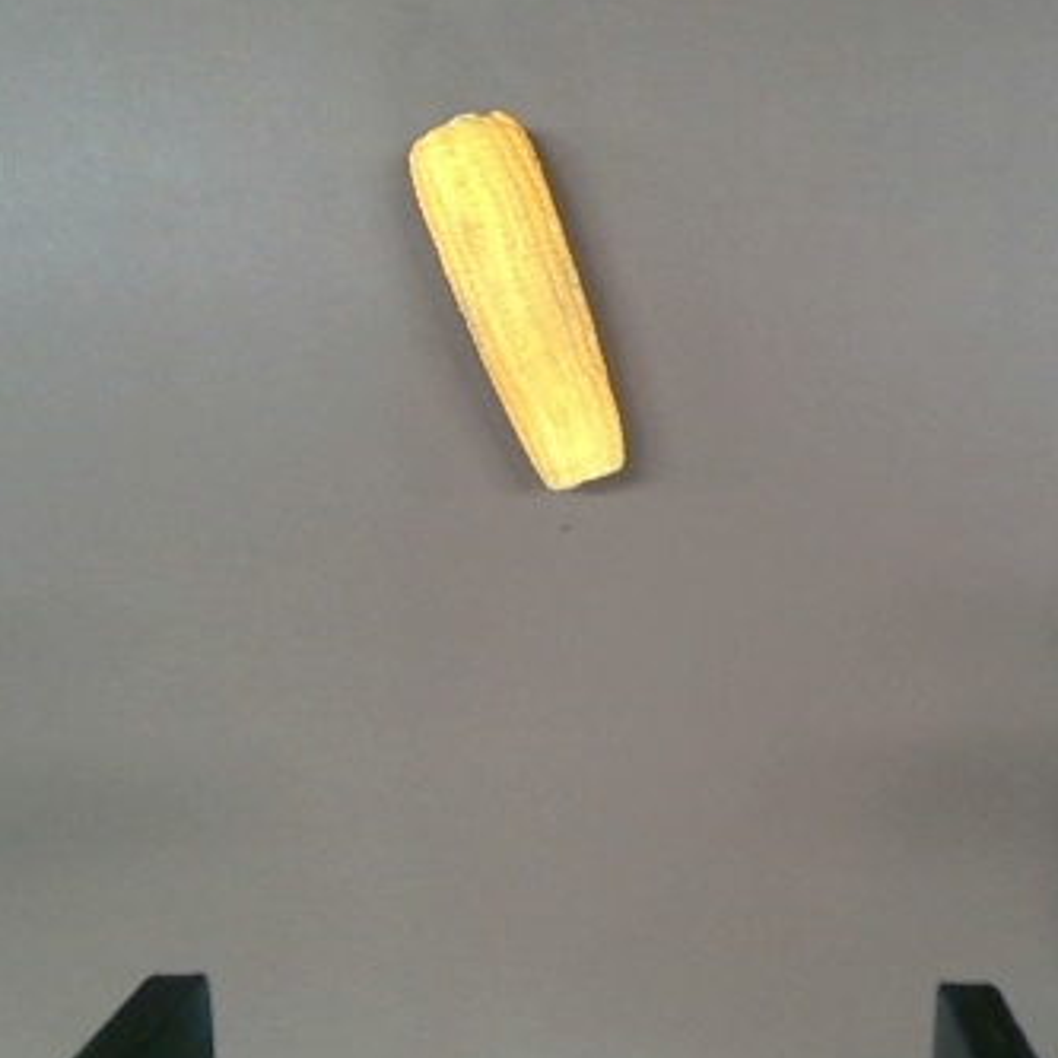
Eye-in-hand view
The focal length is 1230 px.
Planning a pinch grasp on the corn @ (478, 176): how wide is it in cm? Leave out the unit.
4.8

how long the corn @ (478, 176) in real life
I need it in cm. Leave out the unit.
15.3

